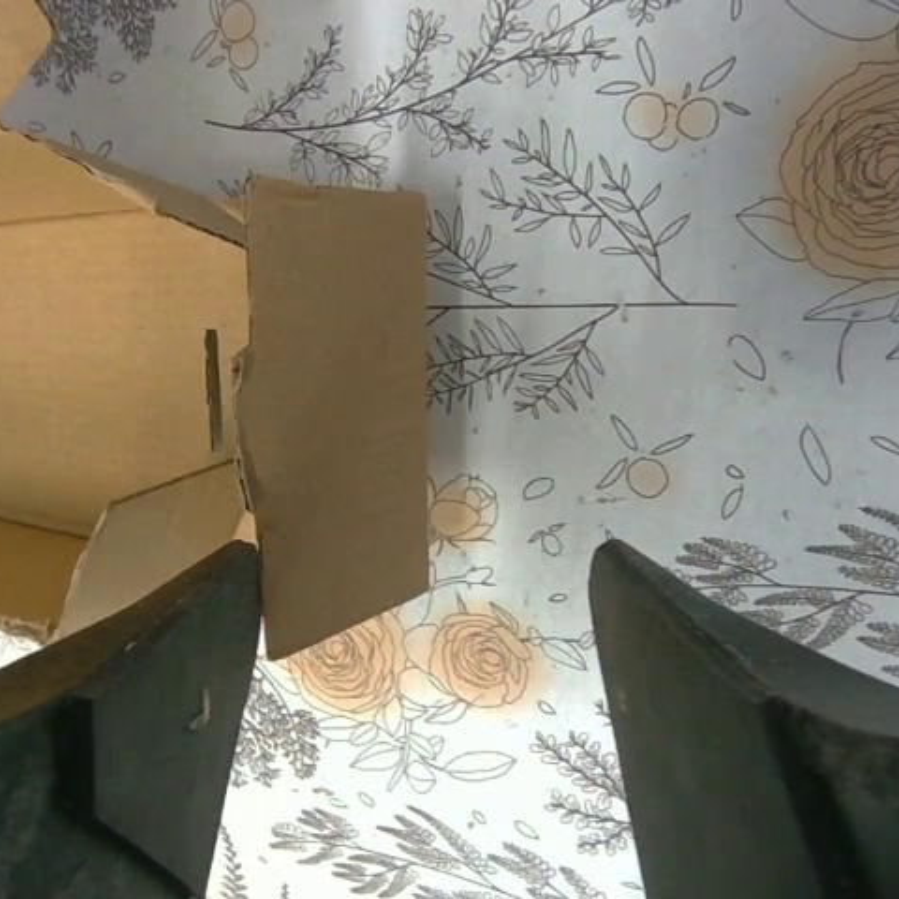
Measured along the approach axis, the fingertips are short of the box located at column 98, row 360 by 3.2in.
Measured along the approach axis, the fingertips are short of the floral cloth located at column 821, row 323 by 1.7in.
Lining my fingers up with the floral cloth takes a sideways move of 3.1in to the right.
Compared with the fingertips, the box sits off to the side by 3.6in to the left.
